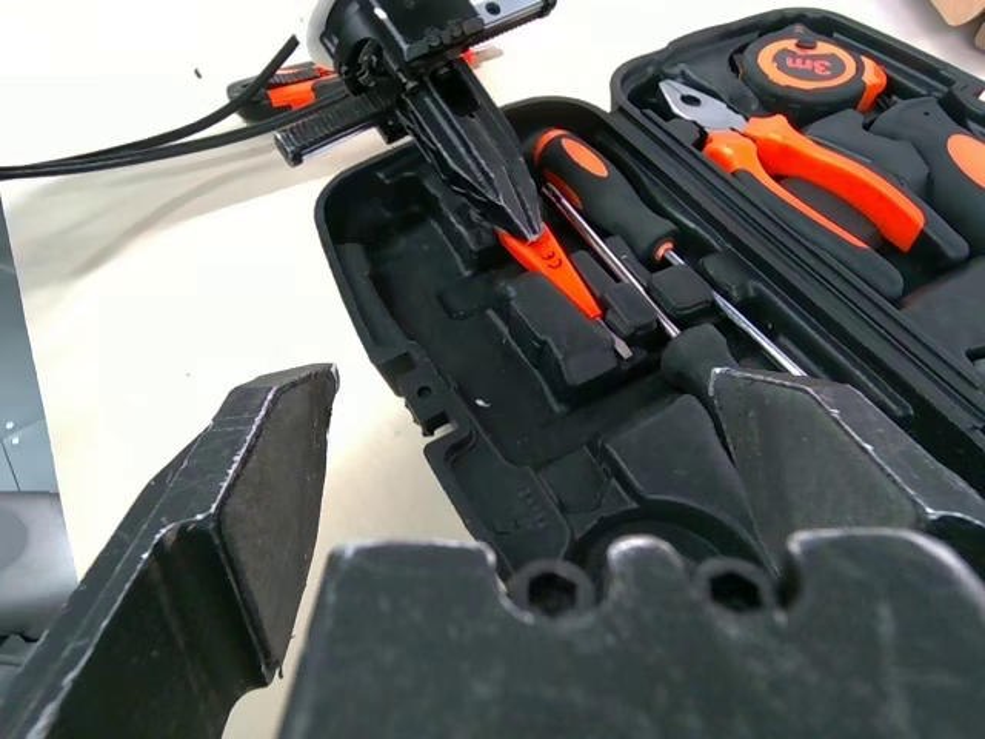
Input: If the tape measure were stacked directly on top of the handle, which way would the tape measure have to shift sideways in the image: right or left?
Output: Left.
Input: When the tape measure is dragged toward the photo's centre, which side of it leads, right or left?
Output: Left.
